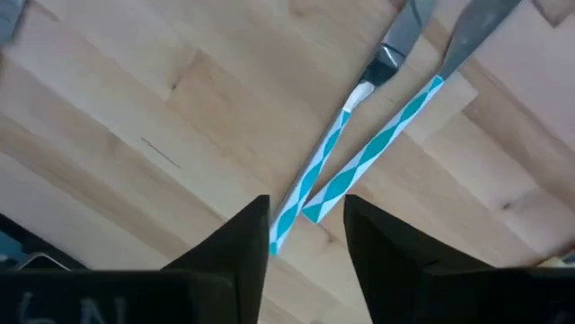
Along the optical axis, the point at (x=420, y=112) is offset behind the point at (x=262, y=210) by 8.6cm.
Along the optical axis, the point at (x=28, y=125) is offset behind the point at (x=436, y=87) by 5.1cm.
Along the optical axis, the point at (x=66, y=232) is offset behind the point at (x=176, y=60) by 7.3cm.
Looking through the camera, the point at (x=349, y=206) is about 10.0cm away.
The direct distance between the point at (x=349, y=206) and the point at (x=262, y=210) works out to 3.1cm.
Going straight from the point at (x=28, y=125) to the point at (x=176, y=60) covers 13.3cm.
